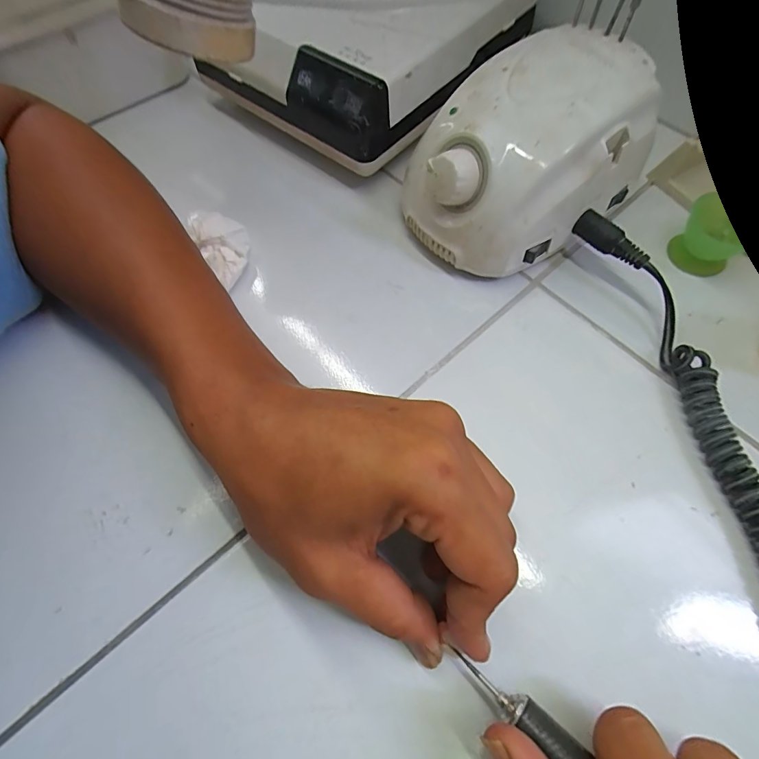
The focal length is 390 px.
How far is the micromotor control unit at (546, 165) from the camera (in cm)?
24.2
